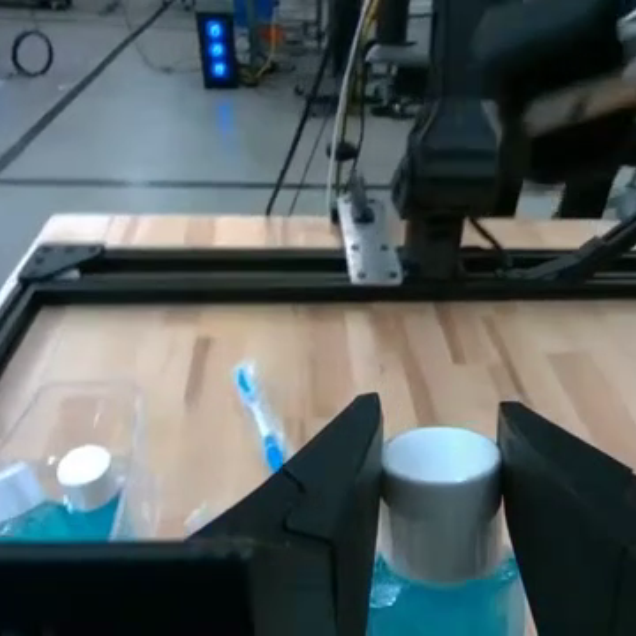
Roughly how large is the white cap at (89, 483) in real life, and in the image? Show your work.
Real size ≈ 3.0 cm
Endpoints: (77, 447), (97, 507)
Size in the image = sqrt((97 - 77)^2 + (507 - 447)^2) = 63 px
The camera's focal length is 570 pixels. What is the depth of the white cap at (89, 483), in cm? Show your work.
Depth = focal length * real size / size in the image = 570 * 3.0 / 63 = 27.1 cm
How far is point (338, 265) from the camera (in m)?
0.58
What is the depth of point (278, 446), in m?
0.40
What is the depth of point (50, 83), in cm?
355.8
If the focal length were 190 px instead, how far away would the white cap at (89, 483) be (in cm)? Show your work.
Depth = focal length * real size / size in the image = 190 * 3.0 / 63 = 9.0 cm
